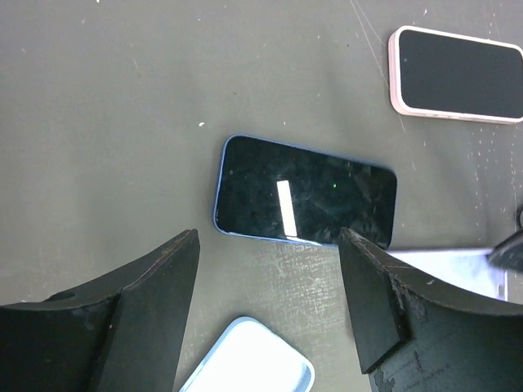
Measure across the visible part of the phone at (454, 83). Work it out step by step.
True size: about 7.9 cm
Edges: (452, 119), (459, 35)
Apparent size = sqrt((459 - 452)^2 + (119 - 35)^2) = 84 px
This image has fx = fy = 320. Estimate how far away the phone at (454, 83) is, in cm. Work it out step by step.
Depth = focal length * true size / apparent size = 320 * 7.9 / 84 = 30.1 cm
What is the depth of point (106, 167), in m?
0.208
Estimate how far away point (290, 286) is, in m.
0.239
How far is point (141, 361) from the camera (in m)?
0.085
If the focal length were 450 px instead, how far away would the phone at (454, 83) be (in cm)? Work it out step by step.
Depth = focal length * true size / apparent size = 450 * 7.9 / 84 = 42.3 cm
